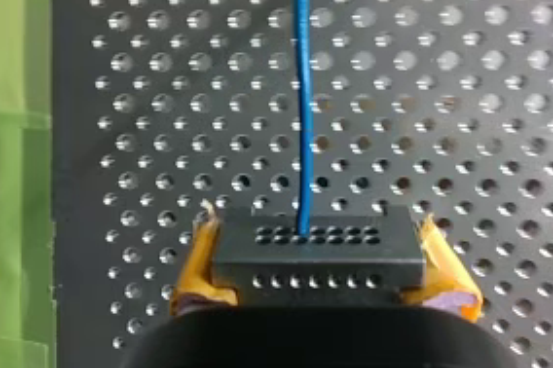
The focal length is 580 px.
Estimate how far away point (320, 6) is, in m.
0.276
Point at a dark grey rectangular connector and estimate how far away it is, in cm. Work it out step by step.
Position in the image: (349, 265)
Endpoints: (215, 257), (423, 257)
Apparent size = 423 - 215 = 208 px
Real size ≈ 4.2 cm
Distance = focal length * real size / apparent size = 580 * 4.2 / 208 = 11.7 cm
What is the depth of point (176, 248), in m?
0.308
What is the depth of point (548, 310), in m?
0.289
